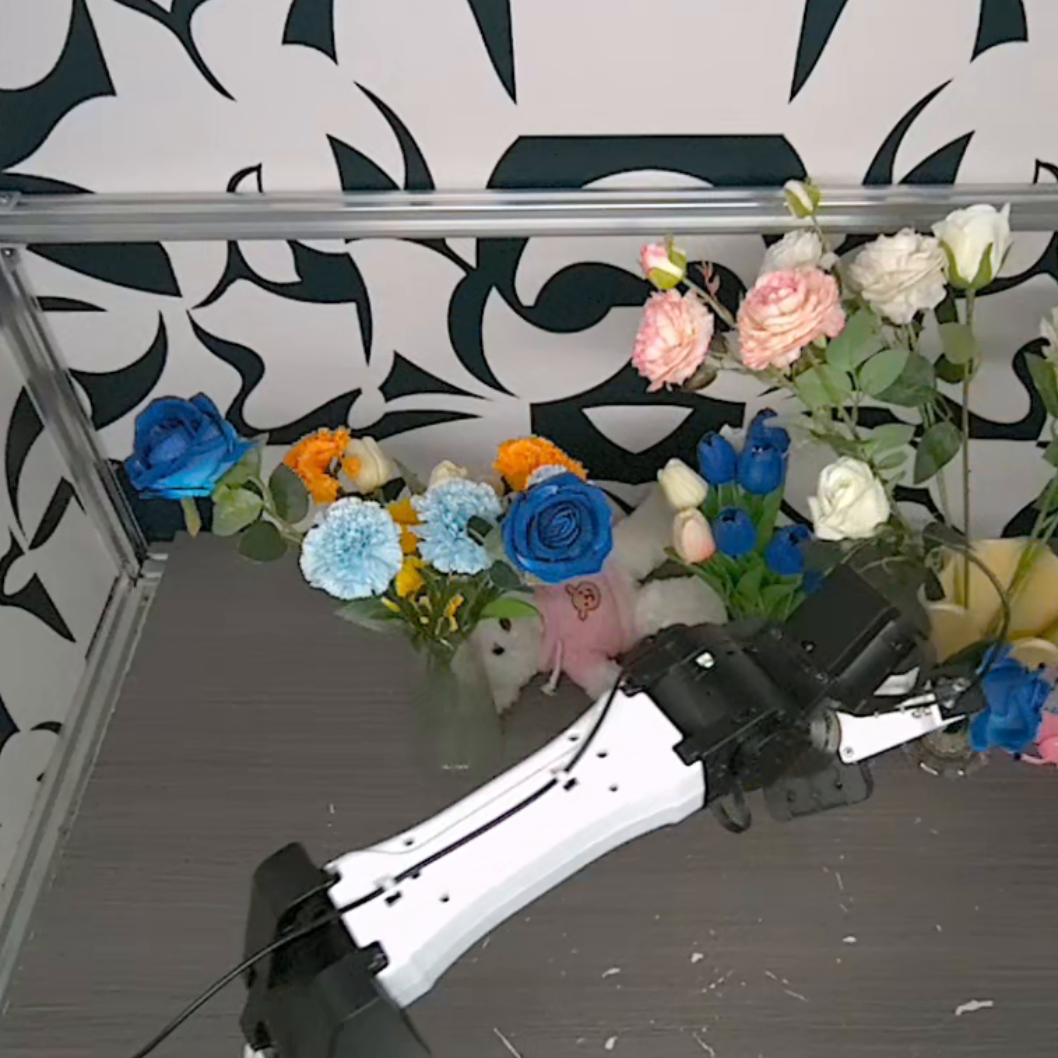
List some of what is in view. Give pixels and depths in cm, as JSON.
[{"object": "clear glass vase", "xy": [454, 741], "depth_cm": 100.4}]
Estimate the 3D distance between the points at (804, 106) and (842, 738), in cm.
56.5
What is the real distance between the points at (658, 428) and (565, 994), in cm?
60.3
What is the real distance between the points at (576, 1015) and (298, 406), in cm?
68.6
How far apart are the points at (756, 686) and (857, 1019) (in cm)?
49.2
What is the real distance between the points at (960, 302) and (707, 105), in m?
0.274
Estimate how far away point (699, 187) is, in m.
0.958
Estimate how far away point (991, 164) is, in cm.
94.5
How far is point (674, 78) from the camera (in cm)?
88.2
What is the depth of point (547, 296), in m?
1.042
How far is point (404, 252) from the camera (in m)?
0.996
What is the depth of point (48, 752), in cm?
110.0
